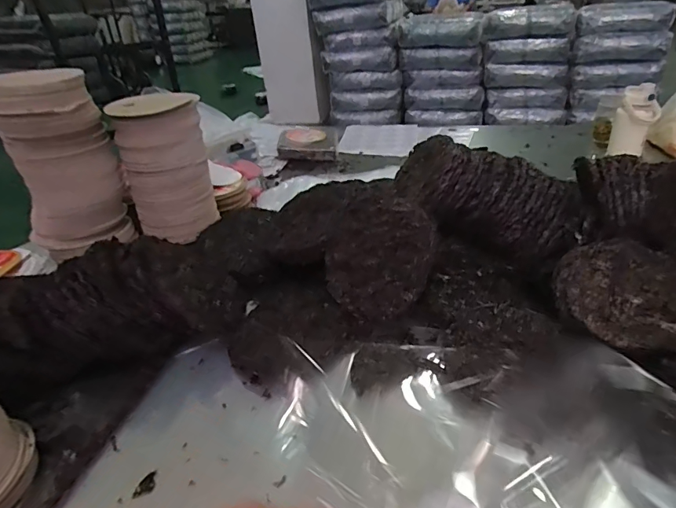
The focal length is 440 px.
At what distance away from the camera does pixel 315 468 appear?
551mm

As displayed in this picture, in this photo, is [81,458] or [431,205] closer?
[81,458]

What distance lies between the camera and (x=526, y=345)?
0.647m

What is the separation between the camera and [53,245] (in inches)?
34.24

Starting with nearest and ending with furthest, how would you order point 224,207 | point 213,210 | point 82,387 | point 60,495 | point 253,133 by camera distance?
point 60,495 < point 82,387 < point 213,210 < point 224,207 < point 253,133

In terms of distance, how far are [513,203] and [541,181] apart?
0.244ft

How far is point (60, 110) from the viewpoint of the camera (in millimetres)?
816

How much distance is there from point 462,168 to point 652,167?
331 mm

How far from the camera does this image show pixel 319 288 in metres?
0.879

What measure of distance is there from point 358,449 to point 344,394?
0.089 metres

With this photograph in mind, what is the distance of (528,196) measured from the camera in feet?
2.466

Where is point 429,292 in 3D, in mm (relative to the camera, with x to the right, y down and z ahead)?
(152, 63, 717)

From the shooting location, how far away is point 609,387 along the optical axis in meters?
0.562

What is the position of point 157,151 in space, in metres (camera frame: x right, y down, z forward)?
(-0.346, -0.199, 0.902)

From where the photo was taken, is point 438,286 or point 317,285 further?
point 317,285

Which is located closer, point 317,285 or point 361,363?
point 361,363

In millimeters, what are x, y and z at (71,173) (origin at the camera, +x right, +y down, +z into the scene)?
(-488, -149, 876)

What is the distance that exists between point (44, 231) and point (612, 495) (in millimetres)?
998

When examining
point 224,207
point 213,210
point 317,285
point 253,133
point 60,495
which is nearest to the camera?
point 60,495

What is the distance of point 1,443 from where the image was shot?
1.793ft

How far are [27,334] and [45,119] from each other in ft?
1.220

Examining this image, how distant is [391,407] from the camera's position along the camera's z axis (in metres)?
0.612

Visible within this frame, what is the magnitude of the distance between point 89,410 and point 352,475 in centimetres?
39.5
